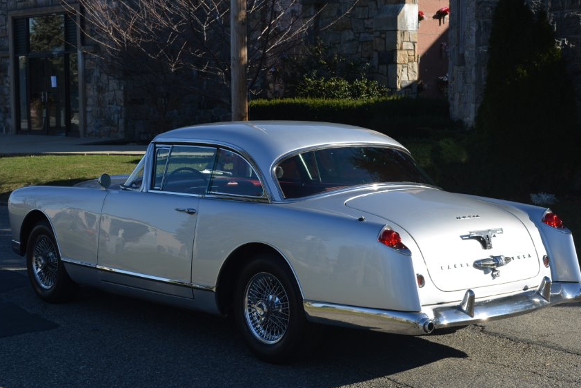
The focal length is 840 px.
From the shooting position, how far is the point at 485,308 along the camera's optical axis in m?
5.23

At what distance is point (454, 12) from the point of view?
58.5ft

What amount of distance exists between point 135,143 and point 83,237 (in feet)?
58.6

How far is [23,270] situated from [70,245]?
202 cm

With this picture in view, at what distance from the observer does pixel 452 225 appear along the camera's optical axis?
17.4ft

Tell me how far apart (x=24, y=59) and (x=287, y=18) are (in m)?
11.7

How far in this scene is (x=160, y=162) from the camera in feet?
22.0

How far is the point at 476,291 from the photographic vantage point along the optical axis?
5.24 meters

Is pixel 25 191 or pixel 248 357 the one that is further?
pixel 25 191

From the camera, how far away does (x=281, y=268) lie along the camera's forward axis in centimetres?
547

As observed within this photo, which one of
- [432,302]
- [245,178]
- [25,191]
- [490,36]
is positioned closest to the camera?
[432,302]

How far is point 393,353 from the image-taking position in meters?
5.83

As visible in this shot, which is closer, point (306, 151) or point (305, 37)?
point (306, 151)

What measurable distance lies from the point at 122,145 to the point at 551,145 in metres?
13.9

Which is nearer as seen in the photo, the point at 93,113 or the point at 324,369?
the point at 324,369

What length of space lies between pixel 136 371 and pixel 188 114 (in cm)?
2128

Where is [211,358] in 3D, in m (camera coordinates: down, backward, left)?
(1.12, -5.75, 0.54)

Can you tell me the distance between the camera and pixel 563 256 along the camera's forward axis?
5.81 meters

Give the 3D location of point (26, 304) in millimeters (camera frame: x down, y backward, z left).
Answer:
(956, -7321, 2278)

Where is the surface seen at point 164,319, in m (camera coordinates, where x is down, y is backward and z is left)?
(1.02, -6.90, 1.03)

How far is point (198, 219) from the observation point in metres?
6.05

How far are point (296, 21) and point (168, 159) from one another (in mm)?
11731

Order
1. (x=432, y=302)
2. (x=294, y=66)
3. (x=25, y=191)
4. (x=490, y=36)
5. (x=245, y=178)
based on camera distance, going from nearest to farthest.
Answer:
(x=432, y=302) < (x=245, y=178) < (x=25, y=191) < (x=490, y=36) < (x=294, y=66)
